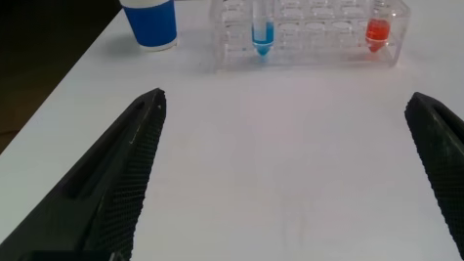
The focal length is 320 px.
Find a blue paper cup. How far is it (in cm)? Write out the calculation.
Location: (143, 12)
Edge pixels: (125, 13), (174, 9)
Span in the image = √((174 - 125)² + (13 - 9)²) = 49 px
Physical span ≈ 6.4 cm
Depth = focal length × physical span / span in the image = 320 × 6.4 / 49 = 41.8 cm
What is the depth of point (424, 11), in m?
0.529
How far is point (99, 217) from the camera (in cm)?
7.0
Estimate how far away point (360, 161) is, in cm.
29.2
